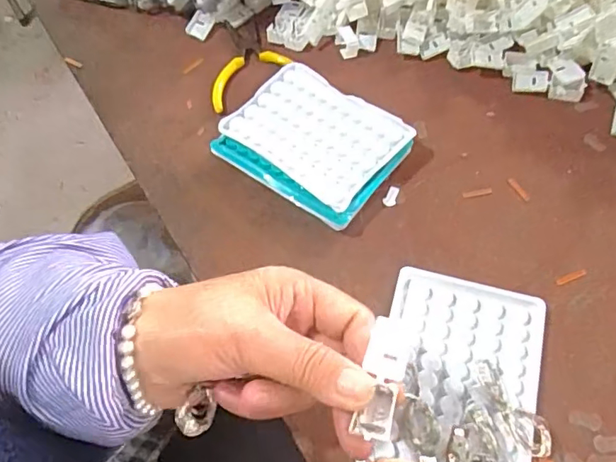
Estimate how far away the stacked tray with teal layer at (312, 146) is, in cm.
41.1
